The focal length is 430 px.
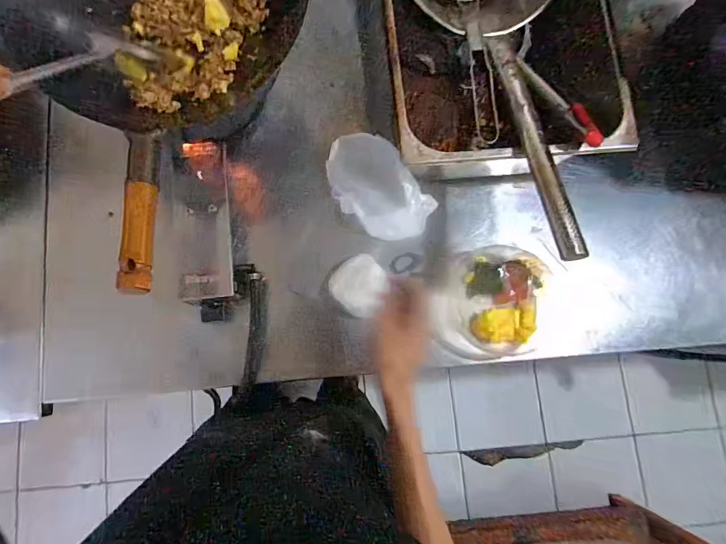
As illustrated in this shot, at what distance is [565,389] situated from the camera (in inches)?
64.03

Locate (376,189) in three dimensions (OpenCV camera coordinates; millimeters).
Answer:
(20, -133, 697)

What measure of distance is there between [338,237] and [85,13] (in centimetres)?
49.1

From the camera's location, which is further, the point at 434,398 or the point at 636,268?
the point at 434,398

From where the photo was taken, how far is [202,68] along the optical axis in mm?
595

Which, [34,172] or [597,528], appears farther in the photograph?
[597,528]

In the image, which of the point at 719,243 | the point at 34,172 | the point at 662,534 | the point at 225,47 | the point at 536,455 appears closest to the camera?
the point at 225,47

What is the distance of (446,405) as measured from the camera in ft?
4.991

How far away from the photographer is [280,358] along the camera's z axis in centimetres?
67.1

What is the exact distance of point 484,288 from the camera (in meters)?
0.693

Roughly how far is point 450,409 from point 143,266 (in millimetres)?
1287

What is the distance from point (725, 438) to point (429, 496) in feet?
5.784

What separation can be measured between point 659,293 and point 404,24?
588mm

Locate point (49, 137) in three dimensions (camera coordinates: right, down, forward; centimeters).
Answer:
(-52.3, -22.6, 67.1)

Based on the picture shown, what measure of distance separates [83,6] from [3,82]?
30.5 centimetres

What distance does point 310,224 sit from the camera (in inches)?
28.01

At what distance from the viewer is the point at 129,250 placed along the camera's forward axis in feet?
1.481

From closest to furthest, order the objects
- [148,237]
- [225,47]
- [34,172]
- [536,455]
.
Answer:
1. [148,237]
2. [225,47]
3. [34,172]
4. [536,455]

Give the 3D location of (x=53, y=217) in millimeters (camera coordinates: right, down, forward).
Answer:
(-526, -93, 683)

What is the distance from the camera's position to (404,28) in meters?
0.696

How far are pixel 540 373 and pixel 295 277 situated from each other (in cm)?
130.5

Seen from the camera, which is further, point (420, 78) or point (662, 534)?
point (662, 534)

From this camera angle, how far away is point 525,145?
0.588m
